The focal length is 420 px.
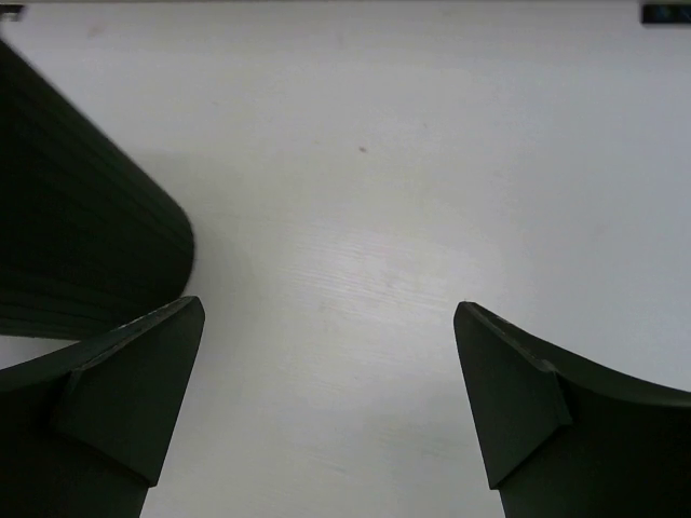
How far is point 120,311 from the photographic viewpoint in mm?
381

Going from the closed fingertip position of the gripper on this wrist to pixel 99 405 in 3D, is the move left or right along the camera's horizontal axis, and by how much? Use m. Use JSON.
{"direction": "left", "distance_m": 0.046}

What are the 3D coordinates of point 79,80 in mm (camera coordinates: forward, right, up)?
(599, -382, 265)

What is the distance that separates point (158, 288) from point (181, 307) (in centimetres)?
30.5

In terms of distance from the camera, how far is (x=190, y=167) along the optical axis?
1.671 ft

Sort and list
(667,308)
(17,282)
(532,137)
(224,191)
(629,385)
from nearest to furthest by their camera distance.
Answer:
(629,385) < (17,282) < (667,308) < (532,137) < (224,191)

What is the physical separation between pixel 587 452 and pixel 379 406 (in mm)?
331

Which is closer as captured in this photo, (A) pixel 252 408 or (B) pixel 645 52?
(A) pixel 252 408

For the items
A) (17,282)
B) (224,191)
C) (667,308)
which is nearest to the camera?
(17,282)

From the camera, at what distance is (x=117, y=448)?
0.096 metres

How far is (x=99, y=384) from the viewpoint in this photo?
8.9 centimetres

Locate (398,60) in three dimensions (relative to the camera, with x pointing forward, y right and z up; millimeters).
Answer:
(497, 63, 242)

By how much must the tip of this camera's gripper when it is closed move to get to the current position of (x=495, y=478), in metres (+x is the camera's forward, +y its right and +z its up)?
(-0.038, 0.046, -0.040)

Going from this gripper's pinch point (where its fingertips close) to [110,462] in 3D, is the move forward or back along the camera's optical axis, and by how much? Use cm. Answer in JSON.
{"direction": "back", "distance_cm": 5.6}

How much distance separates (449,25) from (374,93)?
12.5cm

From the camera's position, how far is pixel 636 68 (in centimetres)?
43.6

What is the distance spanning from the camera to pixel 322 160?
0.476 meters

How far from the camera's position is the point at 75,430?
8.1cm

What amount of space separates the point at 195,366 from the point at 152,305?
0.075 metres

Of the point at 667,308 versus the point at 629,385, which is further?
the point at 667,308

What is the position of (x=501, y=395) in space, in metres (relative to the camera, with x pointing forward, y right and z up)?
(0.106, 0.039, -0.033)

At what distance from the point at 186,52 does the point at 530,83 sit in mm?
444

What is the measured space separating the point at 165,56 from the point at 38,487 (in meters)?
0.631

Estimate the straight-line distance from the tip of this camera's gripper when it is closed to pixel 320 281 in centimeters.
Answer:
28.3

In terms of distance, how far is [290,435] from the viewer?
39.1 centimetres

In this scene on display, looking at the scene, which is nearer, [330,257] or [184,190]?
[330,257]

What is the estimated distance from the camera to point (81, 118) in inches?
12.51
